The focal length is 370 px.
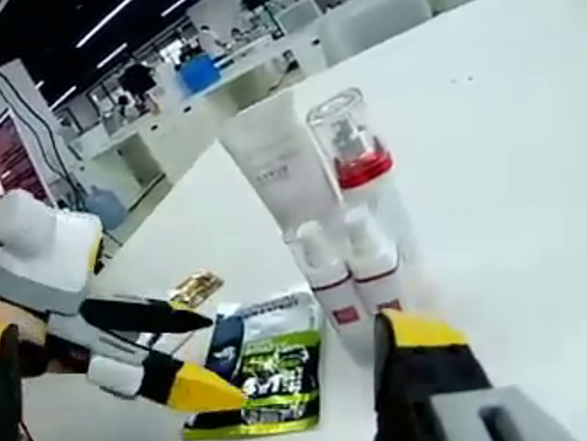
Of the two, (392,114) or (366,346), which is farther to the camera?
(392,114)

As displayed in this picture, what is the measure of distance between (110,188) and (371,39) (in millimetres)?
3112

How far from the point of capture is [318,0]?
310.5 cm

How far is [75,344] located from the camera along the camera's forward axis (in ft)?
0.625

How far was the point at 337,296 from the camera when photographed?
8.98 inches

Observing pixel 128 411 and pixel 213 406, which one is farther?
pixel 128 411

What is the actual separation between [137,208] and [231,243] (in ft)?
10.835

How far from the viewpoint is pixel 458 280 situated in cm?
27.4

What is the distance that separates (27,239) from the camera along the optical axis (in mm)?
182

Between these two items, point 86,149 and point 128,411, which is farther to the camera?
point 86,149

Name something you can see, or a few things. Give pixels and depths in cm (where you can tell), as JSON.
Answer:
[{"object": "table", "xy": [554, 124]}, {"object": "gold sachet", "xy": [195, 289], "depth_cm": 45.5}]

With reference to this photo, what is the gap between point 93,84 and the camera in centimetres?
404.4

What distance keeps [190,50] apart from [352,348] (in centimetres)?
491.6

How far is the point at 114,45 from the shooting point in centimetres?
403.6

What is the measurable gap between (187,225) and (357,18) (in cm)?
95.2

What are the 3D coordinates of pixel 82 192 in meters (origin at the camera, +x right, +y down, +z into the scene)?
(-2.027, -0.234, 3.199)

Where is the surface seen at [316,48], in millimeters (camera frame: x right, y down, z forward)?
(186, -1064, 2185)

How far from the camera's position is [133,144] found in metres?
3.481
